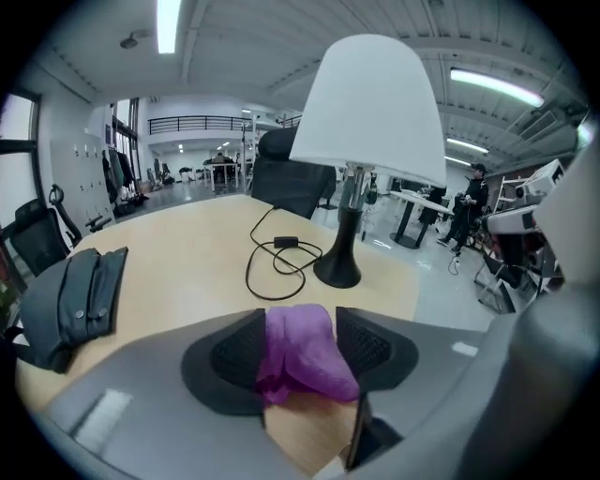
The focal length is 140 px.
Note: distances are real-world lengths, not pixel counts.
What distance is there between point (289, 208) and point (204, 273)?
48.3 cm

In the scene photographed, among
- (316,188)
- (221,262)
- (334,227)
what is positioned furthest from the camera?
(334,227)

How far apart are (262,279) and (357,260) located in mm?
220

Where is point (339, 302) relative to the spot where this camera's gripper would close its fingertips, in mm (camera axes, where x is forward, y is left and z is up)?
(105, -57, -50)

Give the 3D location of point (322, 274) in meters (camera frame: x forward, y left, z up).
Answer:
(0.258, -0.041, -0.065)

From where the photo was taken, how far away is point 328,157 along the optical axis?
4.47 inches

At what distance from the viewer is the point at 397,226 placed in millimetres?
2715

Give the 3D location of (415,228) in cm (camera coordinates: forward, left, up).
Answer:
(273.4, -268.5, 25.6)

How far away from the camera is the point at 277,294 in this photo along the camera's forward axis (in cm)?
22.1

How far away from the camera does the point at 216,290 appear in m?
0.213

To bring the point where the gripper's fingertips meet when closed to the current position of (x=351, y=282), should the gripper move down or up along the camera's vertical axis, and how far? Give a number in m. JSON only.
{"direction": "down", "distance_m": 0.027}

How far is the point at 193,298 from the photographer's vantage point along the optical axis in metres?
0.190

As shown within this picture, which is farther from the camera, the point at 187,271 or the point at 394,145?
the point at 187,271

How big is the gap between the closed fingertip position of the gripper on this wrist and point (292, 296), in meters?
0.120

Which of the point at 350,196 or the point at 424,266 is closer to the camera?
the point at 350,196

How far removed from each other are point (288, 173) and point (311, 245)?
0.455 m

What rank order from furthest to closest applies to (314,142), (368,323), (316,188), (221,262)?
(316,188) > (221,262) > (314,142) > (368,323)

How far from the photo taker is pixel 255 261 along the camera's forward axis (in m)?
0.290

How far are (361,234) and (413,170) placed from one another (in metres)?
2.282

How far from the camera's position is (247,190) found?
330.1 centimetres

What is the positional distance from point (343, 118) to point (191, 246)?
1.337 ft

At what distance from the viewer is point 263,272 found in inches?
10.39

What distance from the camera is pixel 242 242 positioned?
0.353m

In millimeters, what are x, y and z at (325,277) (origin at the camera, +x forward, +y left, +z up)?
(250, -47, -71)

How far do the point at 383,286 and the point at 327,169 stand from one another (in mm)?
483

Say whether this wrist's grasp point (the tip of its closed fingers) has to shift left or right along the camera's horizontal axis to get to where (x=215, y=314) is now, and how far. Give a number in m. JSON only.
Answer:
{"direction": "left", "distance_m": 0.132}

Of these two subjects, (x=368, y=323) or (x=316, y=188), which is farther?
(x=316, y=188)
